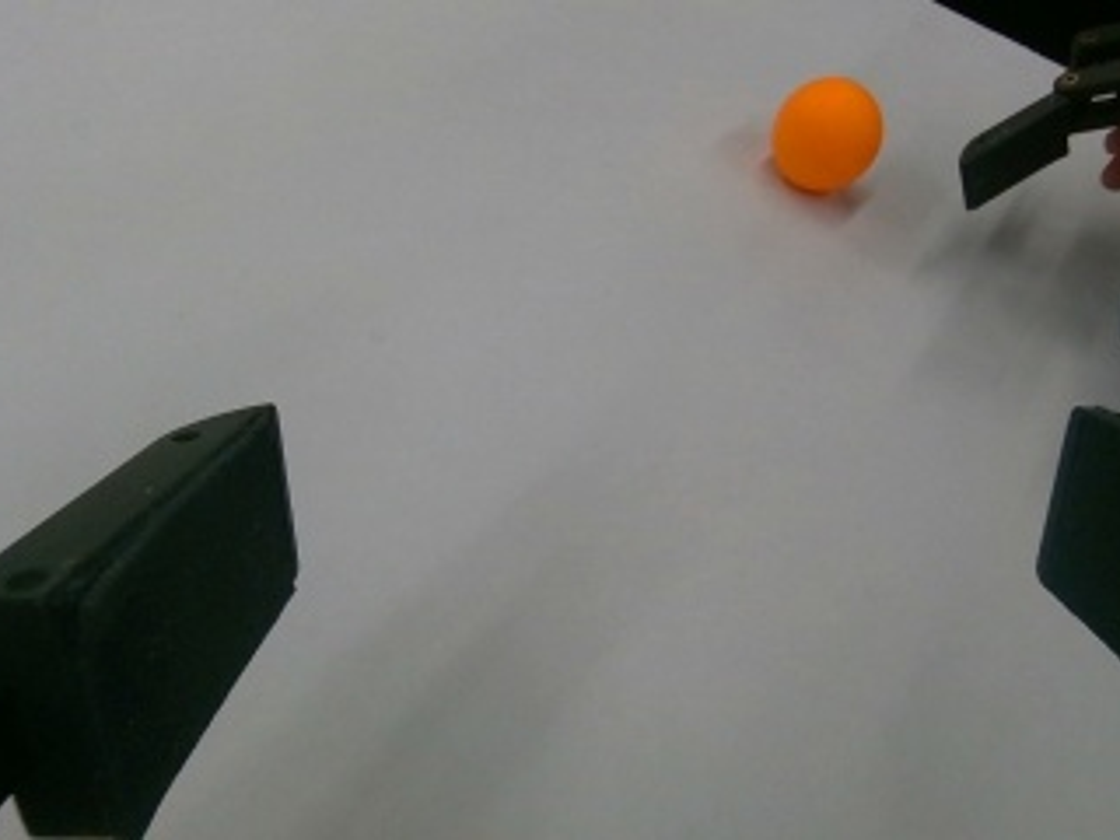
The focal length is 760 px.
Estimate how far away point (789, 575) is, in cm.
19.4
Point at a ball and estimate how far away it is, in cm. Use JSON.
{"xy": [827, 131], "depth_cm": 26.8}
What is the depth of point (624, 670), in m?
0.170
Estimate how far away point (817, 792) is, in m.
0.164
